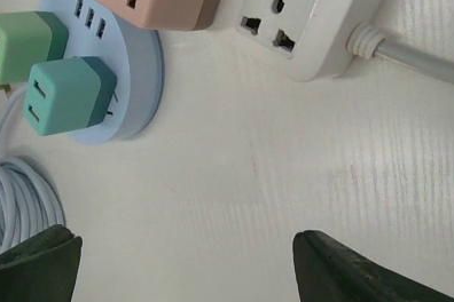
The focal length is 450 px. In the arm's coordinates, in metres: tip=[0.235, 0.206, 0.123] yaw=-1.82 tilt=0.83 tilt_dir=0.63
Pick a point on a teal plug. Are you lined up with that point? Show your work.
Teal plug: at (69, 90)
Where the gripper would land, going straight down: (330, 154)
Offset right in the picture ~ -0.127 m
Offset up in the picture ~ 0.025 m
Picture right, in the arm's axes = (cos(yaw), sin(yaw)) = (cos(-1.82), sin(-1.82)) = (-0.247, -0.969)
Picture up, in the arm's axes = (-sin(yaw), cos(yaw)) = (0.969, -0.247)
Move = offset right * picture right + offset up * picture up = -0.127 * (-0.247, -0.969) + 0.025 * (0.969, -0.247) = (0.056, 0.117) m
Target = tip + move = (0.235, 0.206) + (0.056, 0.117) = (0.291, 0.323) m
Length of the move = sqrt(0.056**2 + 0.117**2) = 0.130 m
Lined up (within 0.02 m)? 0.130 >= 0.02, so no
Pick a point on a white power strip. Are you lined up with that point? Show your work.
White power strip: at (292, 5)
Where the gripper would land, going straight down: (330, 154)
Offset right in the picture ~ -0.012 m
Offset up in the picture ~ 0.071 m
Picture right, in the arm's axes = (cos(yaw), sin(yaw)) = (cos(-1.82), sin(-1.82)) = (-0.247, -0.969)
Picture up, in the arm's axes = (-sin(yaw), cos(yaw)) = (0.969, -0.247)
Move = offset right * picture right + offset up * picture up = -0.012 * (-0.247, -0.969) + 0.071 * (0.969, -0.247) = (0.072, -0.006) m
Target = tip + move = (0.235, 0.206) + (0.072, -0.006) = (0.307, 0.200) m
Length of the move = sqrt(0.072**2 + (-0.006)**2) = 0.072 m
Lined up (within 0.02 m)? 0.072 >= 0.02, so no
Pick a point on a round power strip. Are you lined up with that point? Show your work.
Round power strip: at (127, 48)
Where the gripper would land, going straight down: (330, 154)
Offset right in the picture ~ -0.118 m
Offset up in the picture ~ 0.046 m
Picture right, in the arm's axes = (cos(yaw), sin(yaw)) = (cos(-1.82), sin(-1.82)) = (-0.247, -0.969)
Picture up, in the arm's axes = (-sin(yaw), cos(yaw)) = (0.969, -0.247)
Move = offset right * picture right + offset up * picture up = -0.118 * (-0.247, -0.969) + 0.046 * (0.969, -0.247) = (0.074, 0.103) m
Target = tip + move = (0.235, 0.206) + (0.074, 0.103) = (0.309, 0.309) m
Length of the move = sqrt(0.074**2 + 0.103**2) = 0.127 m
Lined up (within 0.02 m)? 0.127 >= 0.02, so no
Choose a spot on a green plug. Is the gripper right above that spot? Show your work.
Green plug: at (23, 39)
Where the gripper would land, going straight down: (330, 154)
Offset right in the picture ~ -0.174 m
Offset up in the picture ~ 0.051 m
Picture right, in the arm's axes = (cos(yaw), sin(yaw)) = (cos(-1.82), sin(-1.82)) = (-0.247, -0.969)
Picture up, in the arm's axes = (-sin(yaw), cos(yaw)) = (0.969, -0.247)
Move = offset right * picture right + offset up * picture up = -0.174 * (-0.247, -0.969) + 0.051 * (0.969, -0.247) = (0.092, 0.156) m
Target = tip + move = (0.235, 0.206) + (0.092, 0.156) = (0.327, 0.362) m
Length of the move = sqrt(0.092**2 + 0.156**2) = 0.181 m
Lined up (within 0.02 m)? 0.181 >= 0.02, so no
